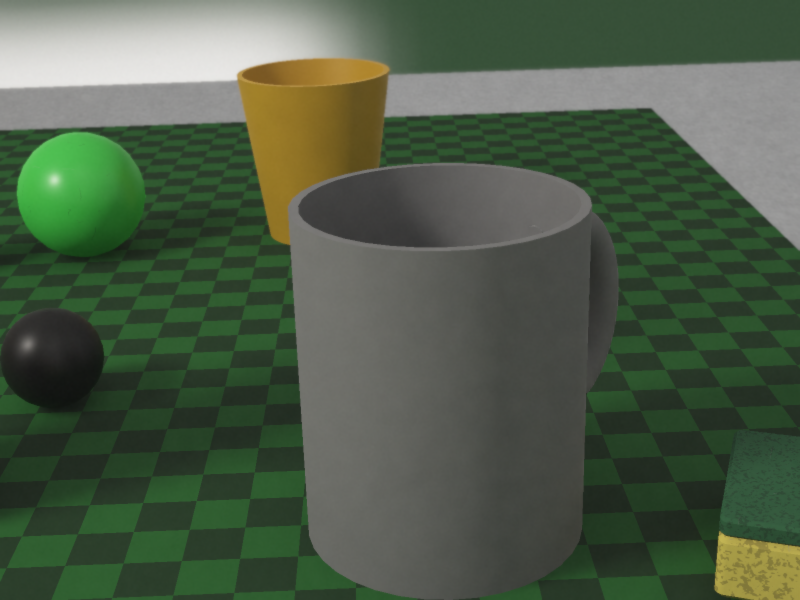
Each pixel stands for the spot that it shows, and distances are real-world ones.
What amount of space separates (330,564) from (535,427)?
0.081 meters

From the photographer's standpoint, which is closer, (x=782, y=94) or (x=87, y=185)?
(x=87, y=185)

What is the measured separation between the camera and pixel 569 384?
1.154ft

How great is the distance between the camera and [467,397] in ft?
1.092

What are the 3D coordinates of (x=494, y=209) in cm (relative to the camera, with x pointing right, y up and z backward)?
(3.1, 3.0, -39.8)

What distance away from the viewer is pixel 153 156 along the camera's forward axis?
86.1cm

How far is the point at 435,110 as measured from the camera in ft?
13.761

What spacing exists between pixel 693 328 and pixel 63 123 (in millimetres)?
3902

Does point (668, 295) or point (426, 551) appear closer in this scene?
point (426, 551)

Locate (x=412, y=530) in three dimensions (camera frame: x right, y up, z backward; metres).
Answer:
(0.004, -0.067, -0.349)

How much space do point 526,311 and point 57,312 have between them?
0.222 meters

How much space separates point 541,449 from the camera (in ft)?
1.145

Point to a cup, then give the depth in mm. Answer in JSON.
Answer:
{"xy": [311, 125], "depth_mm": 629}

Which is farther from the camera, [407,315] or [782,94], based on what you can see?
[782,94]

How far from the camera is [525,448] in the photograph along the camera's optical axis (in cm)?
34.5

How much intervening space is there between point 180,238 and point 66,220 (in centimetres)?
7.8

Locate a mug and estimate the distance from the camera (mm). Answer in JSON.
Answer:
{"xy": [447, 371], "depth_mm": 330}

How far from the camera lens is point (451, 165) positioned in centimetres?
39.7

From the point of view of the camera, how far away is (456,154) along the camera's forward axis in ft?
2.763
